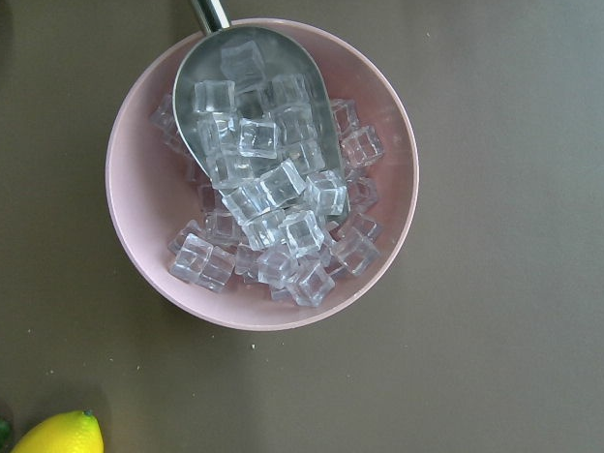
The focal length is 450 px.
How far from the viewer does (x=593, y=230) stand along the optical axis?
1.264 feet

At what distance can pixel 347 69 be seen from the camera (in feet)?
0.997

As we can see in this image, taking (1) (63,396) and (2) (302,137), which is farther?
(1) (63,396)

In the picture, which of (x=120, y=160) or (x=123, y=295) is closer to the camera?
(x=120, y=160)

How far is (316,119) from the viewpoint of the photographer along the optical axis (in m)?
0.293

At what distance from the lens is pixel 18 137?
14.95 inches

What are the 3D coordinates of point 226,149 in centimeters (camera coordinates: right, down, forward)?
(-5.0, -5.1, 29.5)

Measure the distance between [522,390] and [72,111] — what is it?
1.489 ft

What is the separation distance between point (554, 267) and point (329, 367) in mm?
211

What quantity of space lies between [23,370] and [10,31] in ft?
0.954

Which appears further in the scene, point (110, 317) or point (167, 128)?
point (110, 317)

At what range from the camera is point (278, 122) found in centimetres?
29.4

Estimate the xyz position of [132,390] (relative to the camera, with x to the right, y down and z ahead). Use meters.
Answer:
(-0.144, 0.139, 0.377)

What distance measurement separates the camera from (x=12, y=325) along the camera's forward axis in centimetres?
37.7

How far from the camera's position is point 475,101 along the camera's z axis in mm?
386

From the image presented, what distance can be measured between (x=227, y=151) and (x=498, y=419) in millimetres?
318

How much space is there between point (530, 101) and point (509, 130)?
0.032m

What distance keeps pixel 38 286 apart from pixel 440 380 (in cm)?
35.3

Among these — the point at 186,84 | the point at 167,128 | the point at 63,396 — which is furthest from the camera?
the point at 63,396

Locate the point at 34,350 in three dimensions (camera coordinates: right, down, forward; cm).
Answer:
(-22.7, 10.6, 37.7)

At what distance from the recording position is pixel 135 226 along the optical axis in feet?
0.982

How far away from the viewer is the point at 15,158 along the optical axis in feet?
1.245

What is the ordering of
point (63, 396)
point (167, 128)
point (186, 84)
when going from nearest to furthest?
point (186, 84)
point (167, 128)
point (63, 396)
